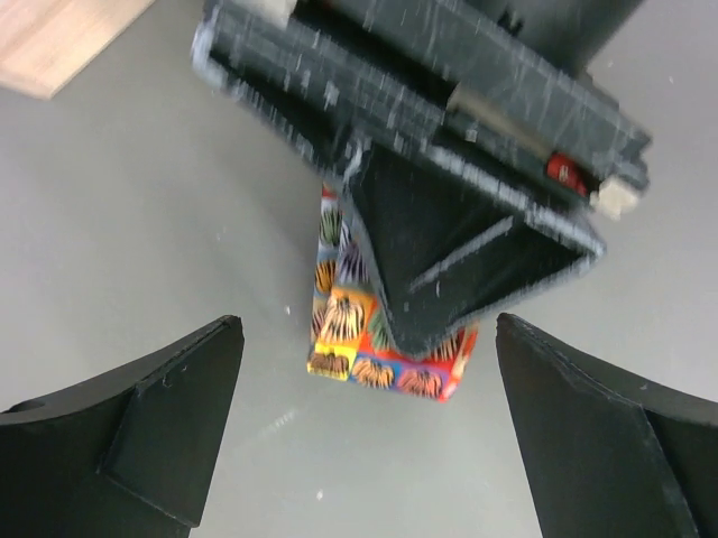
> hey which is further back, pixel (329,386) or pixel (330,362)
Pixel (329,386).
> Let me check the distance from pixel (670,272) to pixel (656,478). No need to be exact.
16 cm.
> is pixel (157,294) nearer to camera compared to pixel (656,478)
(yes/no)
No.
> Camera distance of pixel (659,102)? No need to be exact.
18 cm.
> If I'm looking through this camera, how far away is pixel (324,456)? No need to be exact.
21 cm.
> Pixel (329,386) is how far from pixel (157,294)? No need to be exact.
9 cm.
> Quick one: depth of pixel (670,272)? No need to be exact.
19 cm.
